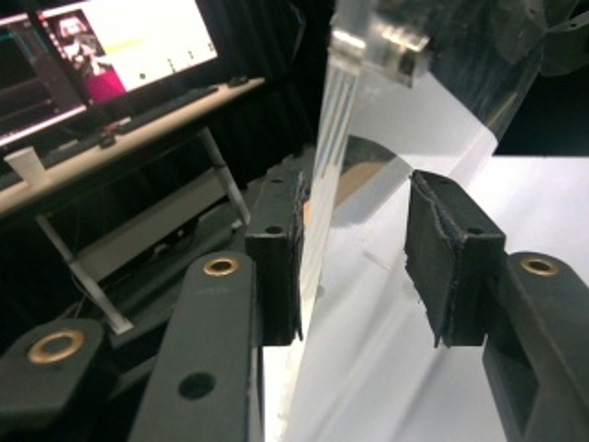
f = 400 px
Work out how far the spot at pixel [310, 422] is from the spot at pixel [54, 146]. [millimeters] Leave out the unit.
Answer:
1710
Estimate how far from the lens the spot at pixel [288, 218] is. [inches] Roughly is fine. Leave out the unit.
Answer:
4
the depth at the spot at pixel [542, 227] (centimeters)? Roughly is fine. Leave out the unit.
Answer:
42
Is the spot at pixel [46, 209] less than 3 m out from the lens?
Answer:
yes
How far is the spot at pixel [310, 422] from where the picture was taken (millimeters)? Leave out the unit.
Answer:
326
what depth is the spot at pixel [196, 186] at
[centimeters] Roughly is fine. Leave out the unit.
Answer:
200
